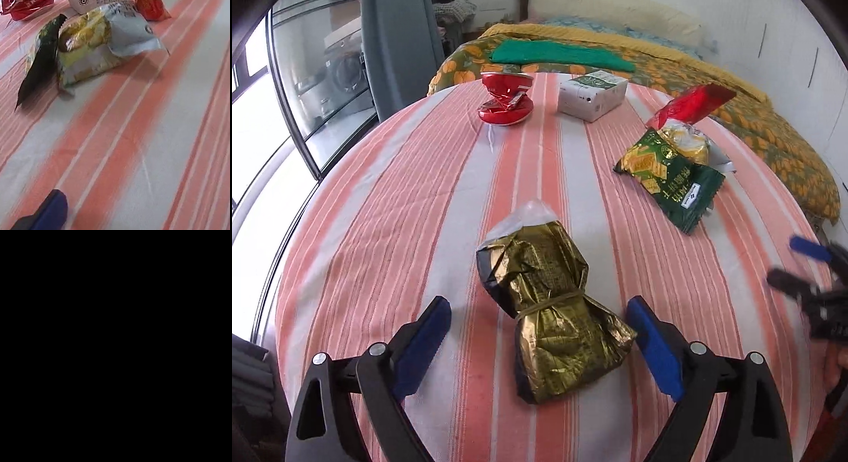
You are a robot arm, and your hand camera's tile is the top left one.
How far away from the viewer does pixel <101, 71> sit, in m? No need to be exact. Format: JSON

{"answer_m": 0.19}

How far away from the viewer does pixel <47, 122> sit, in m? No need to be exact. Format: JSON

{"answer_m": 0.16}

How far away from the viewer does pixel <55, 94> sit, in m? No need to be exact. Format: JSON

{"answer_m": 0.18}

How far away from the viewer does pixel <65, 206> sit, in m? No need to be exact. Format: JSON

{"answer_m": 0.11}

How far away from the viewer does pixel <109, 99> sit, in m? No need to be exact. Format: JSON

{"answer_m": 0.17}

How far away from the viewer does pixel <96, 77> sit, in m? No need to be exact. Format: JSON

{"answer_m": 0.19}

